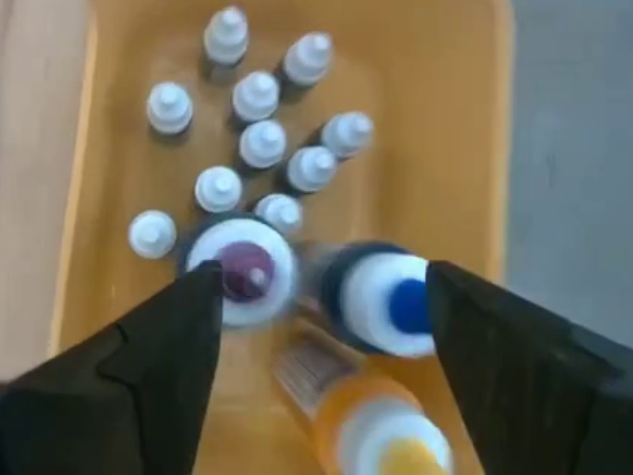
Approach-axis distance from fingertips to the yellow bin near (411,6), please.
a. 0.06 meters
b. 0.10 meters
b
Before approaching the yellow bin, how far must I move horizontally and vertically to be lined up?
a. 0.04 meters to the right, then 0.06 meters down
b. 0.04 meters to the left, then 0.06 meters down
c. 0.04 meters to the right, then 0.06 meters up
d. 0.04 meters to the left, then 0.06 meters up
c
